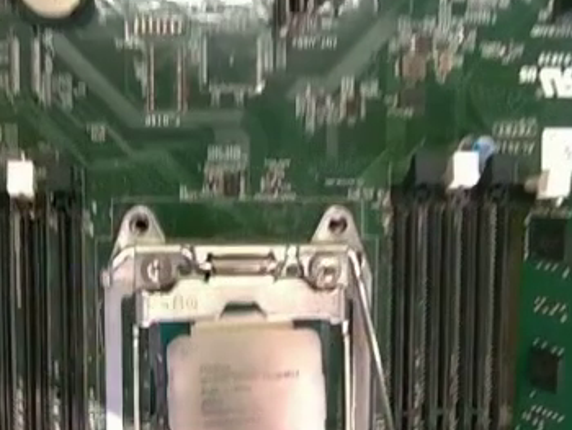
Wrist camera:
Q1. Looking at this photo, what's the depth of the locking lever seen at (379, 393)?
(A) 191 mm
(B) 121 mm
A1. (A) 191 mm

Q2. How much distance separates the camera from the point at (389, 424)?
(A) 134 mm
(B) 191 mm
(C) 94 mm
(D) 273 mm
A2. (B) 191 mm

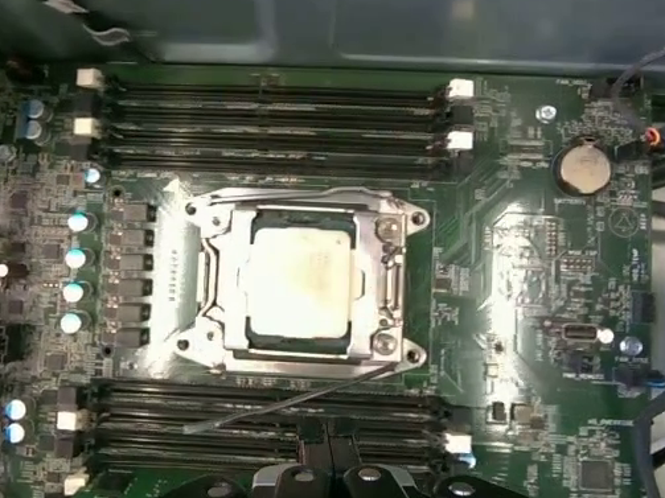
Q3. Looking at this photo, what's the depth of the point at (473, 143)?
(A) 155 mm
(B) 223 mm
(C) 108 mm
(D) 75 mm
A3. (B) 223 mm

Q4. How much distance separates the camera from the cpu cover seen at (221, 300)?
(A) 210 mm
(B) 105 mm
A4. (A) 210 mm

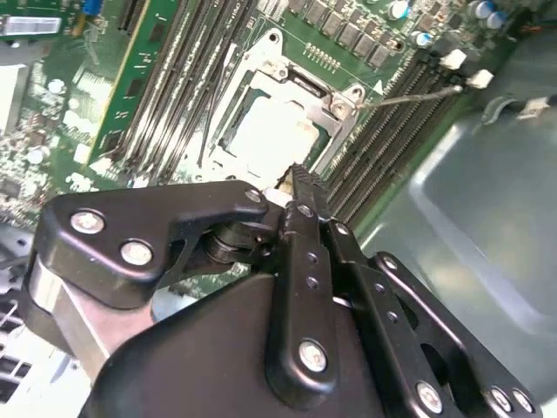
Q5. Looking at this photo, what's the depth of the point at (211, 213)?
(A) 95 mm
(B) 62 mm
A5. (A) 95 mm

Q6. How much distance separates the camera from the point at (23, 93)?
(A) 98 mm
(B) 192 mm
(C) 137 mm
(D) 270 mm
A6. (B) 192 mm

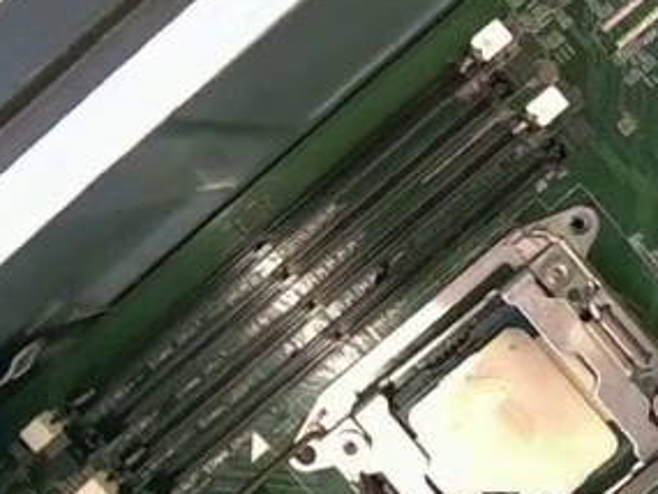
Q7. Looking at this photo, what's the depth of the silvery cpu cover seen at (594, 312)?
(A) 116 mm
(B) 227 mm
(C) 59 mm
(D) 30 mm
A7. (B) 227 mm

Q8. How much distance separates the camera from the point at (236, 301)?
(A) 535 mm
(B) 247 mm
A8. (B) 247 mm

